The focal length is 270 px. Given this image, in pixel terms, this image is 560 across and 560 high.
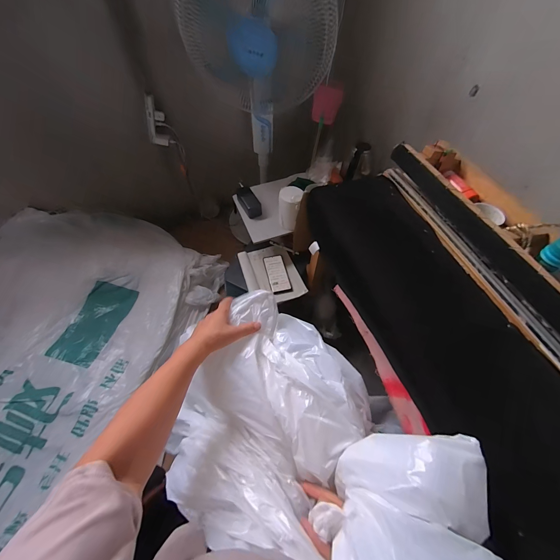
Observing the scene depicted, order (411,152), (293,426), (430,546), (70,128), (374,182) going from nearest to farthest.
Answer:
(430,546), (293,426), (411,152), (374,182), (70,128)

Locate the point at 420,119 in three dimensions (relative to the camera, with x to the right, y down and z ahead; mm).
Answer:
(486, -555, 911)

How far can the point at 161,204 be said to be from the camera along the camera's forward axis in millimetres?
1382

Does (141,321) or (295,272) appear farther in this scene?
(141,321)

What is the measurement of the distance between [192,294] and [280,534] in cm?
98.7

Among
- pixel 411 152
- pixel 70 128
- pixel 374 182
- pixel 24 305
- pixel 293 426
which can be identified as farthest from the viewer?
pixel 24 305

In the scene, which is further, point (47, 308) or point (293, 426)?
point (47, 308)

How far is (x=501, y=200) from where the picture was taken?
615 millimetres

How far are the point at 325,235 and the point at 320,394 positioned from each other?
1.316ft

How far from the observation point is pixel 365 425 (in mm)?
477

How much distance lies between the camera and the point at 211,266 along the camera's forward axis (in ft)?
4.246

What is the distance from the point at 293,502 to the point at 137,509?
0.234m

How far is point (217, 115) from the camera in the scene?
4.270 ft

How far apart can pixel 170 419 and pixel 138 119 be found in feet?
4.031

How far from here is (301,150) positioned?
3.919ft

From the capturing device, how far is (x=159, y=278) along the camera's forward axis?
1204mm

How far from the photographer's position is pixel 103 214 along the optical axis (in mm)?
1294

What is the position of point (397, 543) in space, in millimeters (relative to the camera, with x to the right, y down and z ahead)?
(121, 270, 282)

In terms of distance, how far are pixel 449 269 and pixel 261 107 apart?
0.867m

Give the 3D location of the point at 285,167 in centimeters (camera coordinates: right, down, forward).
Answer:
(2.5, -54.4, 126.7)

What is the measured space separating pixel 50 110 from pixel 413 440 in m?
1.349

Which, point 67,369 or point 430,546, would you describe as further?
point 67,369

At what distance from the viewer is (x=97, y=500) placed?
249mm
